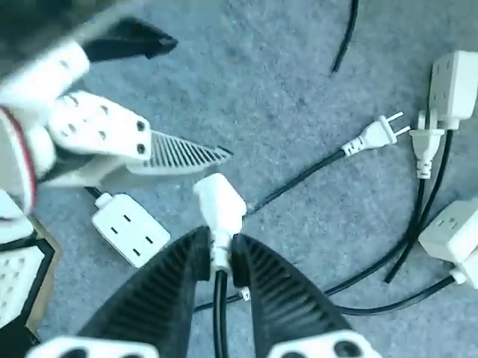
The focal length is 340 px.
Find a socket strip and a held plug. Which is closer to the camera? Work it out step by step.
Socket strip: pixel (127, 227), depth ≈ 23.1 cm
Held plug: pixel (219, 209), depth ≈ 14.2 cm
Depths: 14.2 < 23.1
Closer: held plug
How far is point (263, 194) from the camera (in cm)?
25.5
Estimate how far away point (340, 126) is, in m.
0.261
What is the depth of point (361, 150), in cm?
25.6
